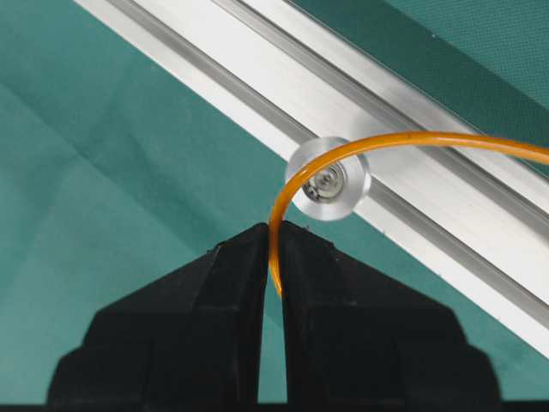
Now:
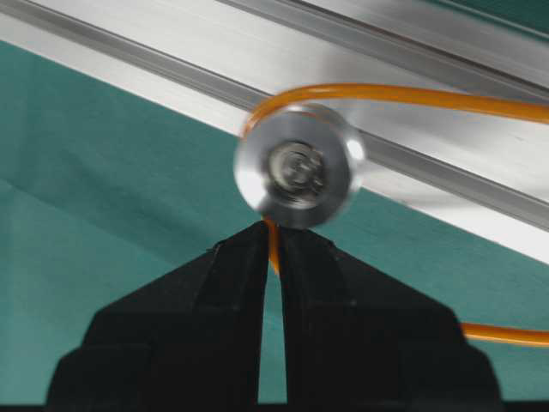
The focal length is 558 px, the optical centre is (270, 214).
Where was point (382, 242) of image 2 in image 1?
hidden
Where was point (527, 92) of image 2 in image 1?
[482, 176]
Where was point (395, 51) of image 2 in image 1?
[404, 127]
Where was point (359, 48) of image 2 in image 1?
[382, 119]
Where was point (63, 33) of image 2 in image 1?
[175, 50]
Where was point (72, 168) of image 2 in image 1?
[132, 150]
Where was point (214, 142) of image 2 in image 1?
[253, 159]
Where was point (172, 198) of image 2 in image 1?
[205, 194]
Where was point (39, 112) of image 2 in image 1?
[122, 102]
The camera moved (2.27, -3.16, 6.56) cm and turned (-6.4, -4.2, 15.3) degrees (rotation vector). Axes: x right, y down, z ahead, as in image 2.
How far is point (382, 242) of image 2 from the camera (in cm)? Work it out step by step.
Same point in image 1: hidden, so can't triangulate
Estimated depth ≈ 21.6 cm
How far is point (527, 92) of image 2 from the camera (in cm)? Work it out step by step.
Same point in image 1: (482, 176)
Lens distortion: small
Corrected for the turn = (482, 176) rotated by (6.4, 4.2, -15.3) degrees = (507, 48)
Disparity in y = 48 − 92 = -44 px
Pixels from centre = 48 − 214 = -166 px
Depth = (focal length × move down − pixels from centre × move ahead) ÷ disparity = (558 × (-3.16) − (-166) × 6.56) ÷ (-44) = (-1763.28 − (-1088.96)) ÷ (-44) = -674.32 ÷ (-44) = 15.3 cm
